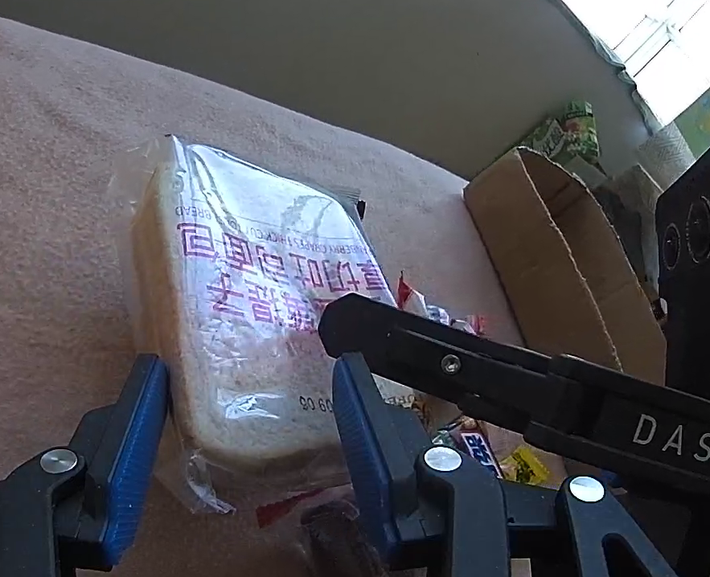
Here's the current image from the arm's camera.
<question>Depth of the cardboard box at 567,252 from the viewer? A rough figure will do.</question>
<answer>299 mm</answer>
<question>Please give distance of pixel 190,482 from the cardboard box at 567,252. A rough figure will do.</question>
<answer>268 mm</answer>
<question>From this vantage point, how far off is pixel 384,322? A rough figure will do.</question>
<answer>128 mm</answer>
<question>Out of pixel 80,297 and pixel 289,391, which is closer in?</question>
<answer>pixel 289,391</answer>
